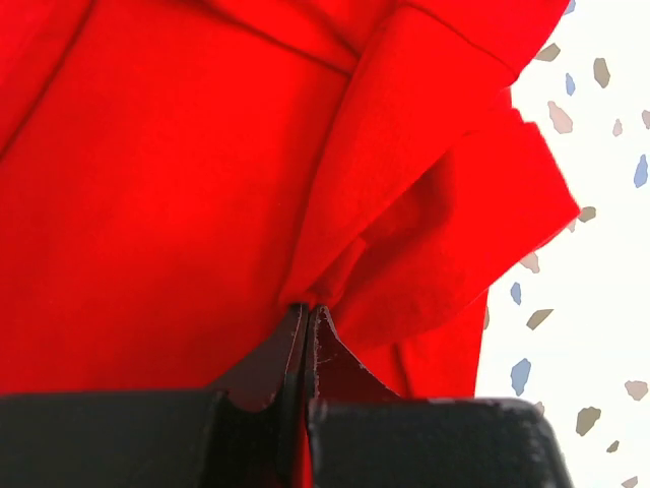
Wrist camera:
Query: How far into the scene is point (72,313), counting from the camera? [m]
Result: approximately 0.128 metres
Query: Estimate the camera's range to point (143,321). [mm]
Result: approximately 135 millimetres
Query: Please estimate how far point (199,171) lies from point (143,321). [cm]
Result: approximately 5.5 centimetres
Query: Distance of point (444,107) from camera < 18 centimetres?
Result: yep
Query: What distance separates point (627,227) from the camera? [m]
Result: approximately 0.218 metres
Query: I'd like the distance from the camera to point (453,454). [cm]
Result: approximately 3.0 centimetres
